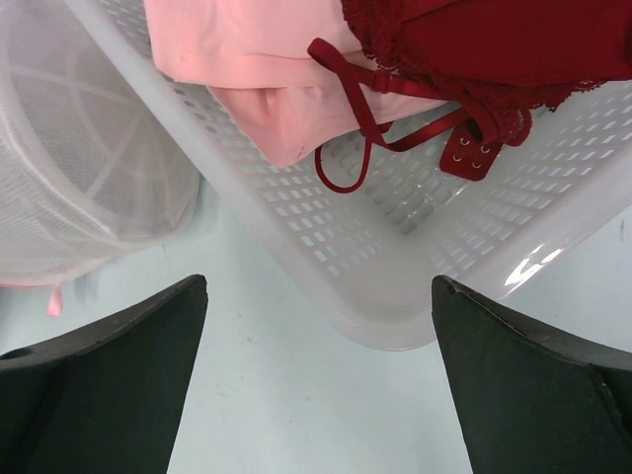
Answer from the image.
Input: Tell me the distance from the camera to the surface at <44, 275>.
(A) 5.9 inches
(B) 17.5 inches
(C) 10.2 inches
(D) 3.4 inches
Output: C
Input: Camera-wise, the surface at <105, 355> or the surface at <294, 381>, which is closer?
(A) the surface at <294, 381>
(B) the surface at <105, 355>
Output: B
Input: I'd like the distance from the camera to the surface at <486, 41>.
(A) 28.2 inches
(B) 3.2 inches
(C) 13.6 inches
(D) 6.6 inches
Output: D
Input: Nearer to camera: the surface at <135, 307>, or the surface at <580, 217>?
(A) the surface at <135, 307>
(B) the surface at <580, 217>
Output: A
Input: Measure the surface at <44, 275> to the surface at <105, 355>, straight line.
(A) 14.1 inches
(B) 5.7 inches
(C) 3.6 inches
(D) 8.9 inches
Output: D
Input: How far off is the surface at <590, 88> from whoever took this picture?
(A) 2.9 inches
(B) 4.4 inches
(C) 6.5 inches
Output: C
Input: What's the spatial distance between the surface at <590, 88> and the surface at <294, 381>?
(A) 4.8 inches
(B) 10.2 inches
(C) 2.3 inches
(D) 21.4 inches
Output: B
